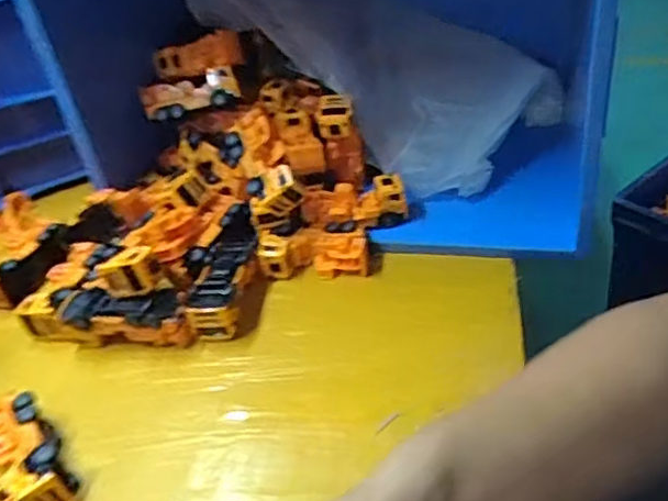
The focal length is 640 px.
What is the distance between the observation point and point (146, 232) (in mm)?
615

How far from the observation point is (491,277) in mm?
610

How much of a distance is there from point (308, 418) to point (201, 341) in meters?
0.135

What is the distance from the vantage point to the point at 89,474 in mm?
504

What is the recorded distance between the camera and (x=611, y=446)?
323 mm

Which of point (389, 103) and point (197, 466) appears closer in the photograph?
point (197, 466)

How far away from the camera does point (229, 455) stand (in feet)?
1.606

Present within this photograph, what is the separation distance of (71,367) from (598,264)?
67.6 cm

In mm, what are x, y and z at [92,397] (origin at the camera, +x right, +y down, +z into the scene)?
(-190, 118, 570)

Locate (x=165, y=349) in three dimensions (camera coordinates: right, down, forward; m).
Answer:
(-0.141, 0.085, 0.592)

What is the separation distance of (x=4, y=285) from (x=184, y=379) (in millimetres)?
227

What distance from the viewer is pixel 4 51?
0.768m

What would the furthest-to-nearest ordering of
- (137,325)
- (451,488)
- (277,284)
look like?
(277,284), (137,325), (451,488)

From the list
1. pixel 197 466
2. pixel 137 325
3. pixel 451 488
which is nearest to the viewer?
pixel 451 488

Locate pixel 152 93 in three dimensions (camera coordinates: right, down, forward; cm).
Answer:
(-19.2, -17.1, 72.9)

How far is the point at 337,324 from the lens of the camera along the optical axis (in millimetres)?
591

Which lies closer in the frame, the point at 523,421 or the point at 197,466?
the point at 523,421

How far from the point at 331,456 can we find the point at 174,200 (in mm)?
309

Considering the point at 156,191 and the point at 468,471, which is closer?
the point at 468,471

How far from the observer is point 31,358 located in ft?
2.018

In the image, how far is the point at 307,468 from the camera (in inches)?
18.38

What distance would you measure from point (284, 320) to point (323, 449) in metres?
0.150

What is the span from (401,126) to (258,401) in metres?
0.332
